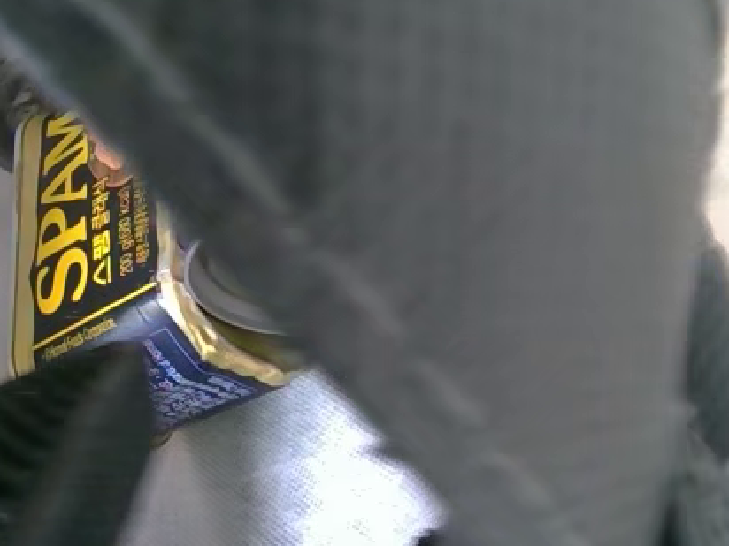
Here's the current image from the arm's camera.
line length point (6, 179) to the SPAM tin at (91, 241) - 9.7 cm.
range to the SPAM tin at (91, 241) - 15.6 cm.
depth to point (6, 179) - 23.1 cm.
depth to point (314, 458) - 16.4 cm.
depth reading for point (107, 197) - 15.9 cm.
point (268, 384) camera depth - 16.3 cm.
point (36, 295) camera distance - 15.9 cm.
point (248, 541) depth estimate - 16.4 cm.
